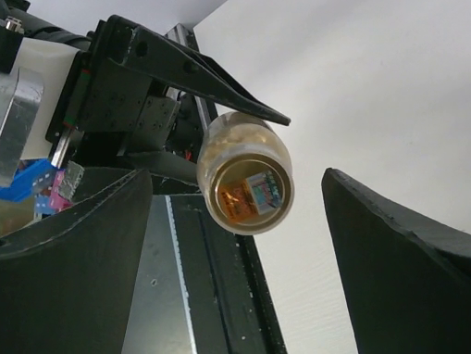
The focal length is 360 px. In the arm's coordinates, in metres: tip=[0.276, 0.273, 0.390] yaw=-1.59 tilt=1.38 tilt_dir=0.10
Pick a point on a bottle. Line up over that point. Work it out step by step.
Bottle: at (245, 182)
Where the gripper would land: (256, 184)
Offset right in the picture: about -0.004 m
Offset up in the picture: about 0.001 m
Picture right, in the arm's axes = (cos(yaw), sin(yaw)) = (cos(-1.59), sin(-1.59)) = (-0.019, -1.000)
Picture up, in the arm's axes = (-sin(yaw), cos(yaw)) = (1.000, -0.019)
Move = offset right * picture right + offset up * picture up = -0.004 * (-0.019, -1.000) + 0.001 * (1.000, -0.019) = (0.001, 0.004) m
Goal = tip + move = (0.276, 0.273) + (0.001, 0.004) = (0.277, 0.277) m
Length of the move = sqrt(0.001^2 + 0.004^2) = 0.004 m
Lined up before the move (within 0.02 m)? 0.004 < 0.02, so yes
